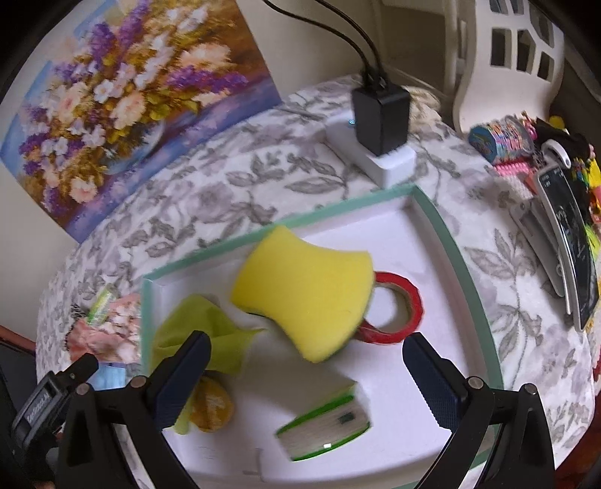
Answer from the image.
**Question:** What depth would a depth sensor at the camera report for the point at <402, 122>? Reply in plain English.
**Answer:** Estimated at 164 mm.

**Question:** Of the point at <148, 122> and the point at <354, 399>, which sits deeper in the scene? Reply in plain English.
**Answer:** I think the point at <148, 122>.

**Question:** Who is nearer to the camera, the point at <220, 136> or the point at <327, 240>? Reply in plain English.
**Answer:** It looks like the point at <327, 240> is nearer.

**Question:** How much deeper does the point at <275, 89> sit in the image than the point at <120, 290>? Reply in plain English.
**Answer:** Around 50 mm deeper.

**Question:** Based on this photo, what's the distance between the point at <120, 290> and the point at <327, 240>? Reply in plain English.
**Answer:** I'd say 306 mm.

